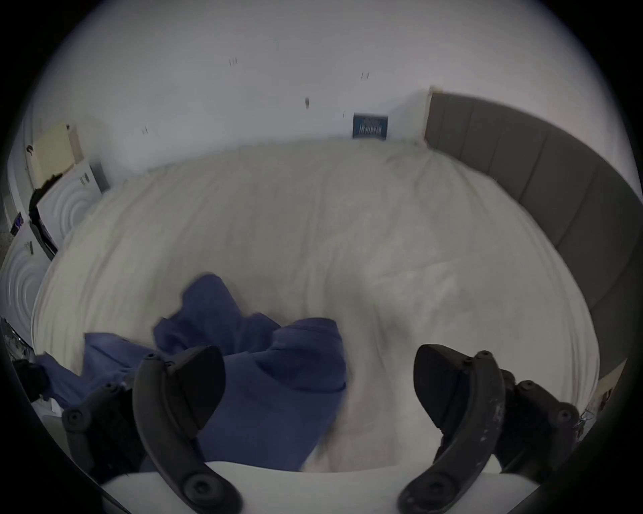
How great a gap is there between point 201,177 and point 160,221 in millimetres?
229

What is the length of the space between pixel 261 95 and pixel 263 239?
0.848 metres

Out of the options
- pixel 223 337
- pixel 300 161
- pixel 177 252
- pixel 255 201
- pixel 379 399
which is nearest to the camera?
pixel 379 399

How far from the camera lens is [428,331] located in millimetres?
175

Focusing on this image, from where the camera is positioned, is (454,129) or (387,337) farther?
(454,129)

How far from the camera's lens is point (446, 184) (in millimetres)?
379

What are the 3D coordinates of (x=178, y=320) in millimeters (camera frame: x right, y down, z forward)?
(-157, 69, 162)

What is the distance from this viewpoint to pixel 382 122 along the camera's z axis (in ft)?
2.524

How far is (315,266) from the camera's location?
23.4 cm

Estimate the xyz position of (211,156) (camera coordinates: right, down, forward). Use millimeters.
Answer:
(-487, -448, 671)

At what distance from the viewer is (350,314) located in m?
0.194

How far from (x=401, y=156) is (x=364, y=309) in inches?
21.36

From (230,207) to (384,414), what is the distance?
389 millimetres

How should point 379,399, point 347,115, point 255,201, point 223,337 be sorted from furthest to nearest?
point 347,115, point 255,201, point 223,337, point 379,399

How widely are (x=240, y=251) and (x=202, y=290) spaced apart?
0.285 ft

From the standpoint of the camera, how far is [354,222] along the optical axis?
0.948ft

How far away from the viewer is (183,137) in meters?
0.716

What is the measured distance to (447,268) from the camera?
22.4 cm

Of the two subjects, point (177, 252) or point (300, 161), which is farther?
point (300, 161)

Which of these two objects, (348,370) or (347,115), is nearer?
(348,370)

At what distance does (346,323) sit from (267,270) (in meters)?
0.115

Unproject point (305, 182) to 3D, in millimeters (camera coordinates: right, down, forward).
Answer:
(-34, -160, 385)

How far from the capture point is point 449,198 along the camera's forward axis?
335mm
